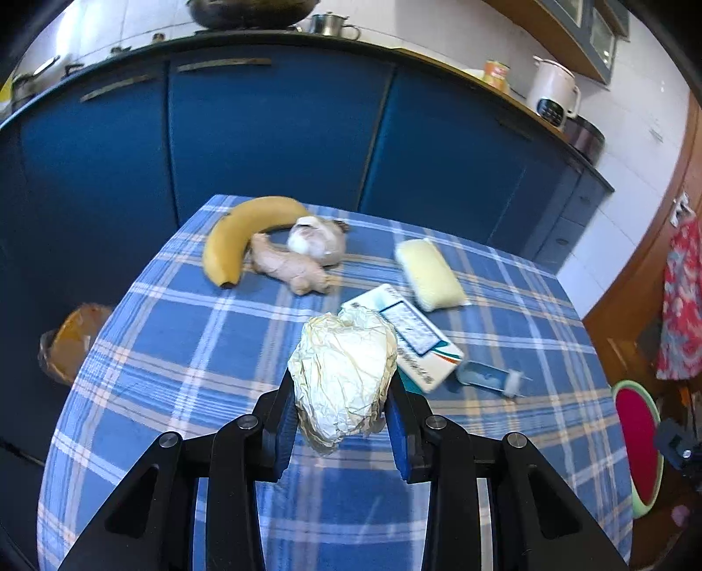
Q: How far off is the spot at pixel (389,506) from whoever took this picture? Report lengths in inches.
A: Close to 4.9 inches.
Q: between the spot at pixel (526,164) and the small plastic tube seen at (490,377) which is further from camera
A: The spot at pixel (526,164), I'd say.
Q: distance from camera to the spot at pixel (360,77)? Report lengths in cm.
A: Roughly 34.9 centimetres from the viewpoint.
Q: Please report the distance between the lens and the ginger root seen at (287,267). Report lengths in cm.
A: Looks like 22.1 centimetres.
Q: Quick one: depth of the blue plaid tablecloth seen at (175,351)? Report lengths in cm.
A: The depth is 16.5 centimetres.
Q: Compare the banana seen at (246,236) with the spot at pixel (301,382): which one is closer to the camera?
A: The spot at pixel (301,382) sits closer.
